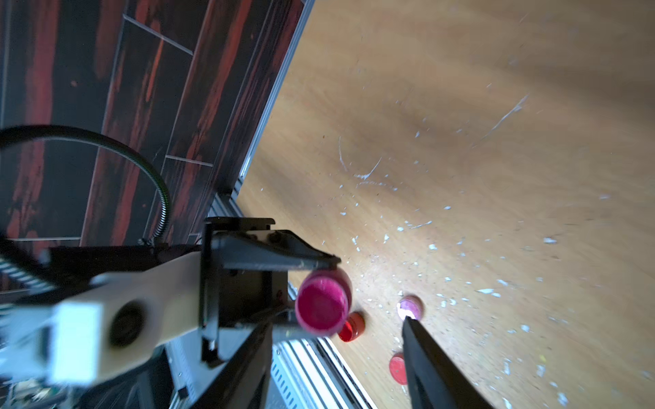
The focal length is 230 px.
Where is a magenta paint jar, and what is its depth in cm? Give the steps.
Position in the image: (324, 300)
Edge pixels: (295, 301), (351, 301)
Size in the image = 351 - 295 = 56 px
Physical size ~ 3.2 cm
Depth = focal length * physical size / size in the image = 230 * 3.2 / 56 = 13.1 cm
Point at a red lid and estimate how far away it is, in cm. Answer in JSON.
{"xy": [396, 364], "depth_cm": 31.6}
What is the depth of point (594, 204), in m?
0.218
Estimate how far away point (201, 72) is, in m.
0.521
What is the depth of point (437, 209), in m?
0.304
